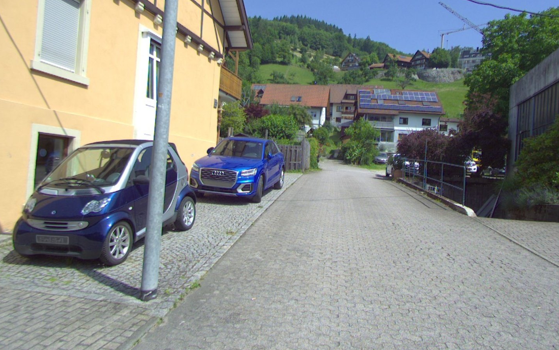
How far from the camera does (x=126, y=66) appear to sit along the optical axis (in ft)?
29.6

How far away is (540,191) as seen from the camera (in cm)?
1041

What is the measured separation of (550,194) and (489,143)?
8566 millimetres

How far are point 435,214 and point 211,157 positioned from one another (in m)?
5.40

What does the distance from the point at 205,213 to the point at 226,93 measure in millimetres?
11783

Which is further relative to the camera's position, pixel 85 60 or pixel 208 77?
pixel 208 77

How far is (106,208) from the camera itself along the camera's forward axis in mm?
4866

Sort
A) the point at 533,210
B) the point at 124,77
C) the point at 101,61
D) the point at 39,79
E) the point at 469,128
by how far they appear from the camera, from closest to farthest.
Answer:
1. the point at 39,79
2. the point at 101,61
3. the point at 124,77
4. the point at 533,210
5. the point at 469,128

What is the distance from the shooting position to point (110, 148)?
18.5 feet

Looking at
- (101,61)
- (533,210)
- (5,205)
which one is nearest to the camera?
(5,205)

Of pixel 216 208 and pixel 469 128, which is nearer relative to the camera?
pixel 216 208

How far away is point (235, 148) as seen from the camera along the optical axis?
12241mm

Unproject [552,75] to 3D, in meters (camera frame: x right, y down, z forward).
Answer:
(10.13, -3.53, 14.22)

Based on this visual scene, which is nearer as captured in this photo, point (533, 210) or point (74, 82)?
point (74, 82)

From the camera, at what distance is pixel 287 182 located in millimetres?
14249

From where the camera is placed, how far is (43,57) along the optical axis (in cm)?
709

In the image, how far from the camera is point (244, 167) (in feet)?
29.8

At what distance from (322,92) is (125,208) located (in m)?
75.0

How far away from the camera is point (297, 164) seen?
19920 millimetres

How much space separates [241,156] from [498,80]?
4364cm

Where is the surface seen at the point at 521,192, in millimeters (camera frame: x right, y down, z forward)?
(6736, 468, 10785)

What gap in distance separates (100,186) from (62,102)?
10.8 ft

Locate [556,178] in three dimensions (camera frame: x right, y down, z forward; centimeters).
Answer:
(747, 8, 1045)
